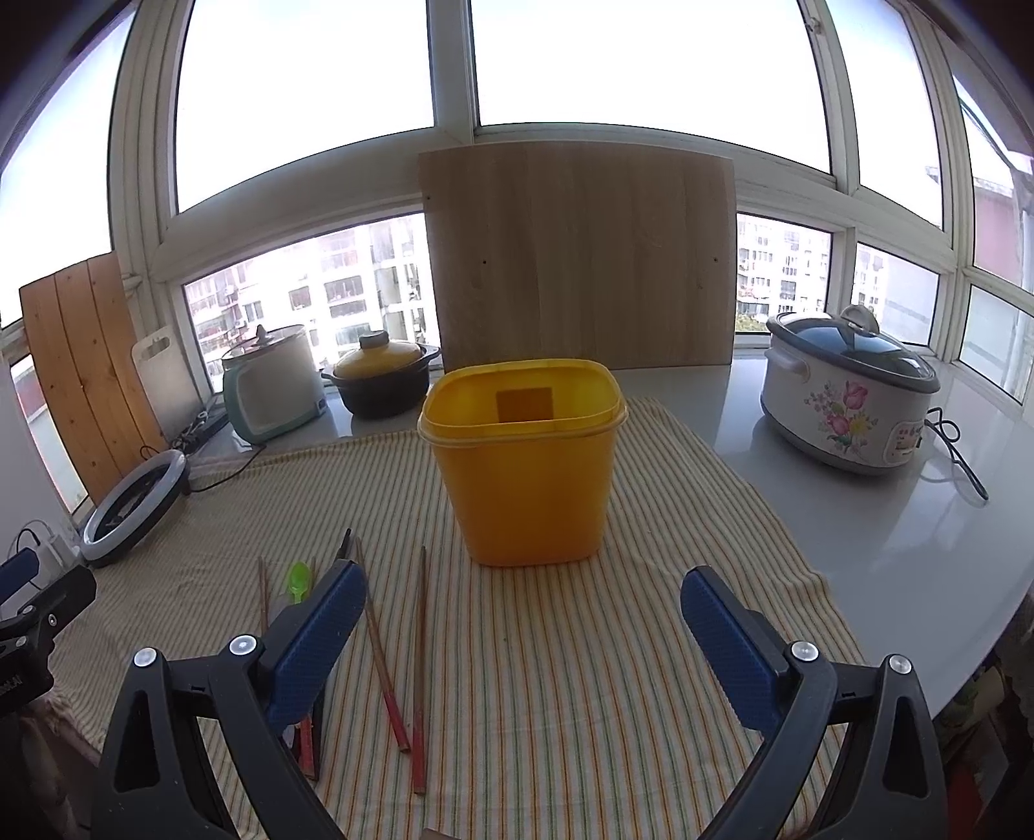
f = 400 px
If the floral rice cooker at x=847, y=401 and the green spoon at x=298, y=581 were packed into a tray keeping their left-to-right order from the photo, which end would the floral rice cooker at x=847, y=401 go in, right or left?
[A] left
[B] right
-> B
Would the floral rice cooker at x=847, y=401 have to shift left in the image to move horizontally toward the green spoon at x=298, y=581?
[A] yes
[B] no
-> A
